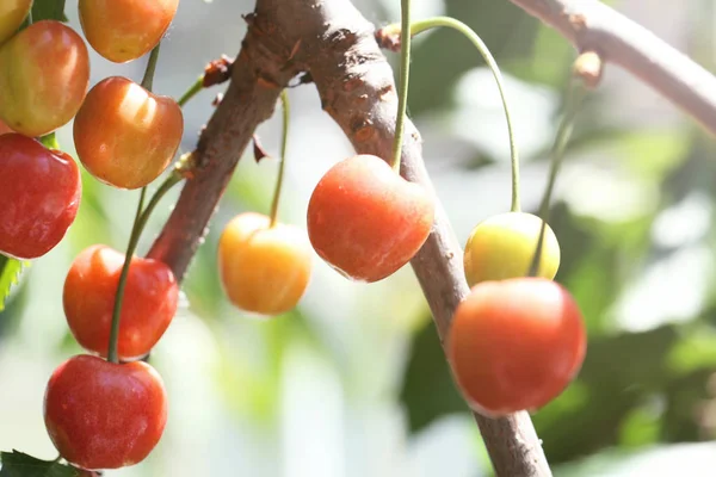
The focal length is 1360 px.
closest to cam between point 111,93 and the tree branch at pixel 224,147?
Point 111,93
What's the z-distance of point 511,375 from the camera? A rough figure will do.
19 centimetres
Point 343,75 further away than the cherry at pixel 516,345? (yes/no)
Yes
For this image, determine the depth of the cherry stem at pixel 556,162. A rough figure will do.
20 centimetres
